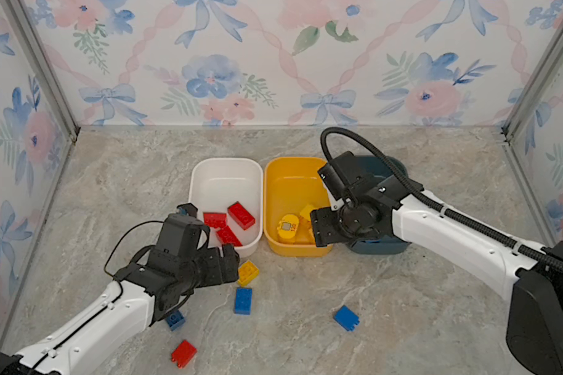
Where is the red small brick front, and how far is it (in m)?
(185, 351), 0.879 m
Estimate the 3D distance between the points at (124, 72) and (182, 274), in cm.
62.9
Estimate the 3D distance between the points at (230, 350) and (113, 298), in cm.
36.8
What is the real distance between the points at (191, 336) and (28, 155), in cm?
57.4
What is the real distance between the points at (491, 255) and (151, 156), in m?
0.862
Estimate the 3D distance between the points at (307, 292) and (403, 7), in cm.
65.0
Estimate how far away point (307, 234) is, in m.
1.001
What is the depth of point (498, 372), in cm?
84.5
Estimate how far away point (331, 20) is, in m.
1.029
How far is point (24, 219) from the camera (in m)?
1.047
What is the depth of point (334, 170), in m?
0.717
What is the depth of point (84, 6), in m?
0.996
